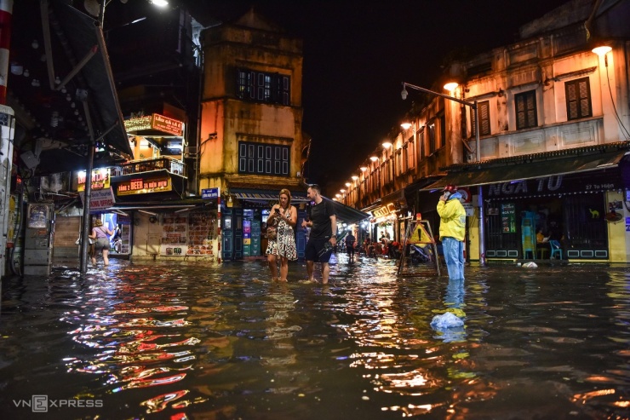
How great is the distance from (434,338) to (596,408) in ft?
5.31

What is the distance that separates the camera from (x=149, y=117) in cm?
2259

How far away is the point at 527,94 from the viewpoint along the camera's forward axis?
19.0 metres

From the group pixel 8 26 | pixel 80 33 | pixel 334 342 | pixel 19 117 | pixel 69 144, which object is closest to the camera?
pixel 334 342

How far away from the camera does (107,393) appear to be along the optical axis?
2541 millimetres

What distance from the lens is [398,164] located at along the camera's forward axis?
3247cm

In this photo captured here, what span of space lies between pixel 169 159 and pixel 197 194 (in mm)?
2572

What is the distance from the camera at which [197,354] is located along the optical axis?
3342mm

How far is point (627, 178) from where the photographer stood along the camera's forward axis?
16.1 m

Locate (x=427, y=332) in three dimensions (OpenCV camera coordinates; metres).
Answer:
(1.06, 1.15, 4.06)

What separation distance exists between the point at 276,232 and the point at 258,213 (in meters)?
17.5

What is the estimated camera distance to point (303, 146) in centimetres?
2852

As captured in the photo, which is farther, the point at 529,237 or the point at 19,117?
the point at 529,237

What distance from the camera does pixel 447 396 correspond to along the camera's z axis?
2461mm

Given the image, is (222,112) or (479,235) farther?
(222,112)

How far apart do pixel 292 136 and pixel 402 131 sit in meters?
8.99

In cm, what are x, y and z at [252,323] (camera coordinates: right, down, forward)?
(-65, 118, 452)

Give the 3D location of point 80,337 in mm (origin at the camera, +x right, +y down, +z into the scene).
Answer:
(-2113, 1151, 3908)

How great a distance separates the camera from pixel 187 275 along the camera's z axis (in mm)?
12148

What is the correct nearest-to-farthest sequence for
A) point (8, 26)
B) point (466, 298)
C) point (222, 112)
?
point (8, 26) → point (466, 298) → point (222, 112)

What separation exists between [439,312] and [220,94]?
74.5 ft

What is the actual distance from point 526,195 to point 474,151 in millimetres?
3058
